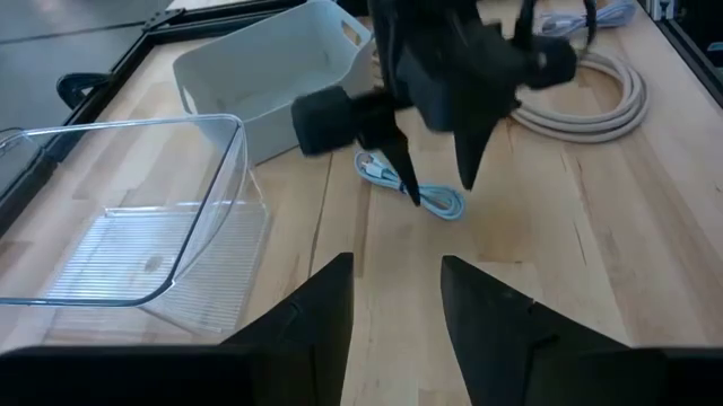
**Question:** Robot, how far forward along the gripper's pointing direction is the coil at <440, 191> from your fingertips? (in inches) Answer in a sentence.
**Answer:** To be level with the coil at <440, 191>, the gripper must still advance 7.9 inches.

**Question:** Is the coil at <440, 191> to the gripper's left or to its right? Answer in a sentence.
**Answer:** In this image, the coil at <440, 191> sits on the gripper's right.

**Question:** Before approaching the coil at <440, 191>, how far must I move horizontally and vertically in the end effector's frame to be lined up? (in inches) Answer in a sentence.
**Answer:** In the gripper's own frame, pointing the fingers straight at the coil at <440, 191> calls for a shift of 2.1 inches right and 1.5 inches down.

